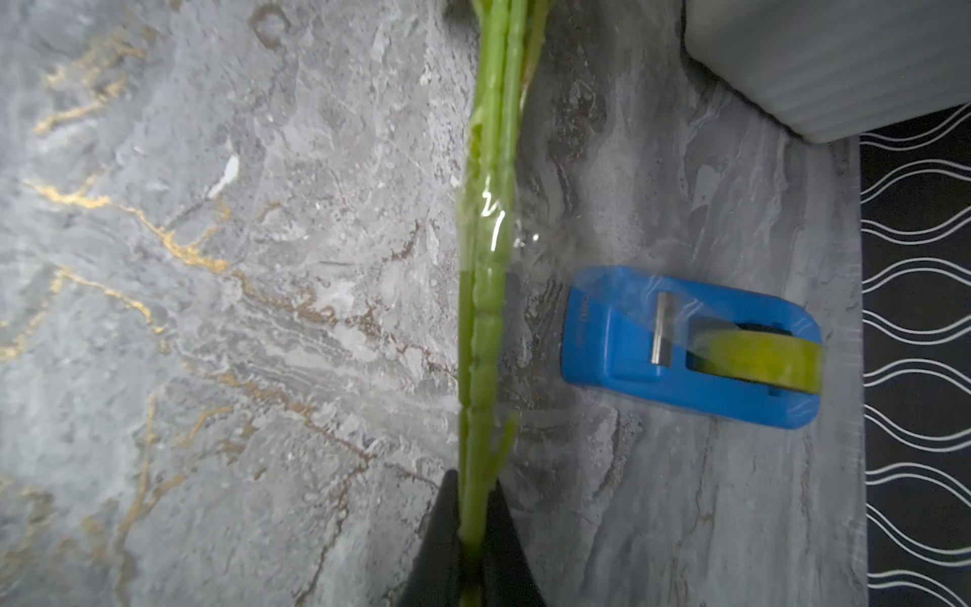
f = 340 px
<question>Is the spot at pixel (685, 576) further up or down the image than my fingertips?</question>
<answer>Down</answer>
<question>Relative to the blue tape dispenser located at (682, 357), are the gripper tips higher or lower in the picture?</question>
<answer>Lower</answer>
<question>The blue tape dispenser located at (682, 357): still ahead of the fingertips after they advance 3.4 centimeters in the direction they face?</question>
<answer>Yep</answer>
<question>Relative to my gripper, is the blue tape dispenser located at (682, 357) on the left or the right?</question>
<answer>Right</answer>
